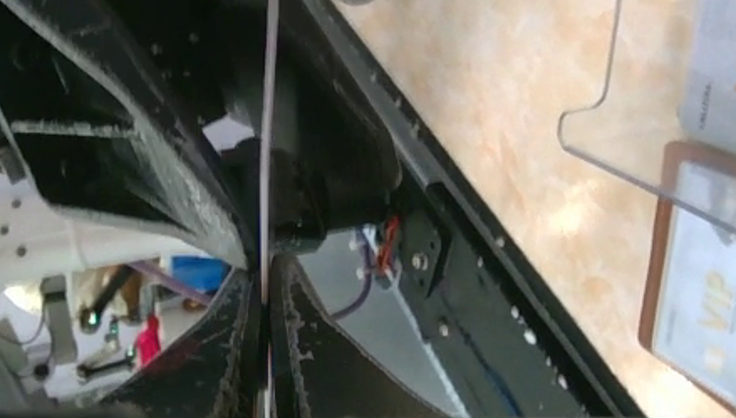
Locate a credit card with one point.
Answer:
[267,94]

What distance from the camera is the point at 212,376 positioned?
0.083m

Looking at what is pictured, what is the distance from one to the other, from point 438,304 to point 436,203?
0.259 ft

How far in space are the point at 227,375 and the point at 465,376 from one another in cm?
48.1

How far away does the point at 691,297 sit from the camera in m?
0.332

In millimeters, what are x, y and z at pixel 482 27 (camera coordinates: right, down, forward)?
(70, -114, 458)

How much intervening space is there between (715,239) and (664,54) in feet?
0.274

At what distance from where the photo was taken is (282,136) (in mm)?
158

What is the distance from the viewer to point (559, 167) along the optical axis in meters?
0.415

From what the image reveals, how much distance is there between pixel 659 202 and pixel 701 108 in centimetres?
4.7

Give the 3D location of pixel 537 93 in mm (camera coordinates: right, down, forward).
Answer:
(95, -66, 421)

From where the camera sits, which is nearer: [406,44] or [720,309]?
[720,309]

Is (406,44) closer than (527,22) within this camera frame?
No

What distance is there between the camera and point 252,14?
0.501 ft

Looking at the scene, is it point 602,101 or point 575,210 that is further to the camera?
point 575,210

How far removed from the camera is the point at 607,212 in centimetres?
38.6

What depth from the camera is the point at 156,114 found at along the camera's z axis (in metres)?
0.131

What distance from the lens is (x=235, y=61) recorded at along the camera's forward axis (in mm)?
172
